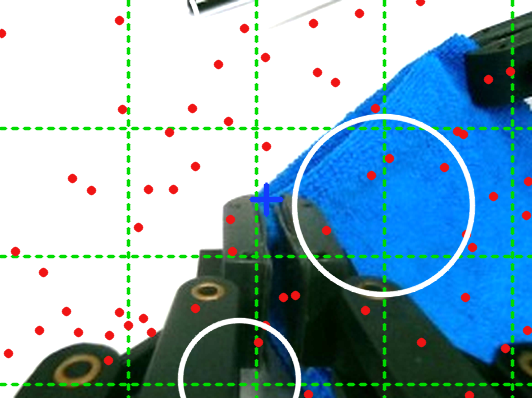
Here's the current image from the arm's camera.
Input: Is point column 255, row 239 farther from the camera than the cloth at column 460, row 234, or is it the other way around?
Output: Out of point column 255, row 239 and the cloth at column 460, row 234, the one further from the camera is the cloth at column 460, row 234.
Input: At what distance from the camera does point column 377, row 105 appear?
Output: From the viewpoint of this photo, point column 377, row 105 is 5.8 inches away.
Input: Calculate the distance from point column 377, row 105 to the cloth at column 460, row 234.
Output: The actual distance between point column 377, row 105 and the cloth at column 460, row 234 is close to 2.1 inches.
